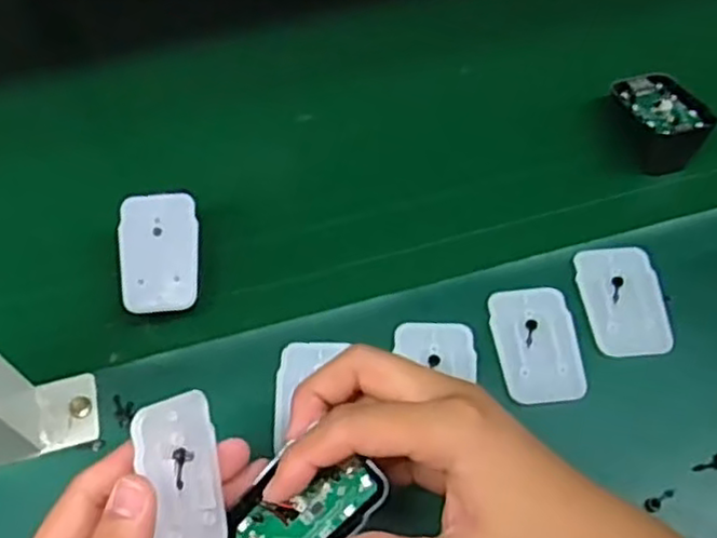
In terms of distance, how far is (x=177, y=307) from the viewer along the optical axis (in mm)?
427

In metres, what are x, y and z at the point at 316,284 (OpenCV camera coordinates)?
(-0.026, 0.010, 0.455)

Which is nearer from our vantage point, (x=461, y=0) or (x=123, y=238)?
(x=123, y=238)

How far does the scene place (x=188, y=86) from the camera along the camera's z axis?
1.774 ft

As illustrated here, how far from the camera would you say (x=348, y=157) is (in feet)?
1.66

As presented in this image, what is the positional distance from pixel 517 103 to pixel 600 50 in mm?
86

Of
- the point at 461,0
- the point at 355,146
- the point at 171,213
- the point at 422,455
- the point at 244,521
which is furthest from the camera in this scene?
the point at 461,0

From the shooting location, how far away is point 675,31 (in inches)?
22.38

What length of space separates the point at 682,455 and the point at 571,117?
24.0cm

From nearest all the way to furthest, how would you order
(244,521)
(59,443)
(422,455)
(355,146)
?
(422,455), (244,521), (59,443), (355,146)

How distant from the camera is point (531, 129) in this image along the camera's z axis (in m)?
0.52

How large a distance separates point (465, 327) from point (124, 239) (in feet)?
0.67

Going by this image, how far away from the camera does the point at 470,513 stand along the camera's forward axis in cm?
27.3

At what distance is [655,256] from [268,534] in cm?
28.1

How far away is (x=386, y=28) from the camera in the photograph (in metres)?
0.57

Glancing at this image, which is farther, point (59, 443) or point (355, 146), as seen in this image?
point (355, 146)

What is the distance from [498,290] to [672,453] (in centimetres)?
12.6

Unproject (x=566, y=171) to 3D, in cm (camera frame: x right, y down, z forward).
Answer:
(13.7, -6.4, 49.5)

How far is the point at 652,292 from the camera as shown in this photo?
435 mm

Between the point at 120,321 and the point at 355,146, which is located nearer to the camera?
the point at 120,321

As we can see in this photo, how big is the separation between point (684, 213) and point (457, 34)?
215mm

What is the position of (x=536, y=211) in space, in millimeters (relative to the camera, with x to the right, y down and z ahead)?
(112, -37, 476)

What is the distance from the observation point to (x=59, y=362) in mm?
421
